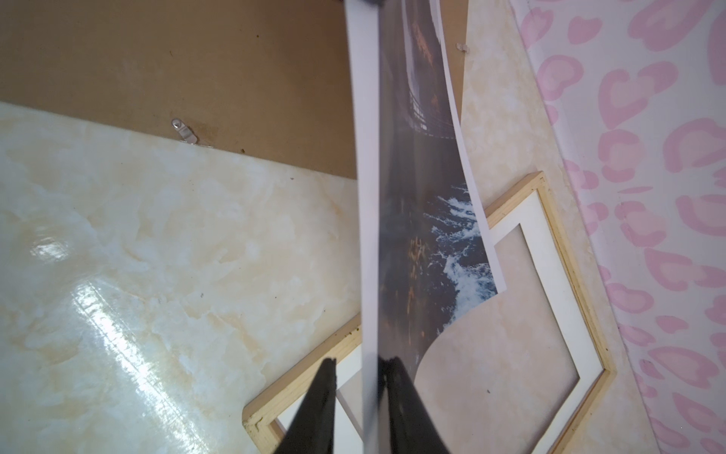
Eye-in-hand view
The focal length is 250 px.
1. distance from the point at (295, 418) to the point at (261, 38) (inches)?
10.6 inches
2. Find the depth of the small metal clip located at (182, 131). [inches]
7.9 inches
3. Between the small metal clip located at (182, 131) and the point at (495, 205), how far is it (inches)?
13.4 inches
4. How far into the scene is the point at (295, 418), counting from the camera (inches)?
2.6 inches
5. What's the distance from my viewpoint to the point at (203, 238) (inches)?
8.1 inches
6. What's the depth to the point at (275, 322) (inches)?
8.9 inches
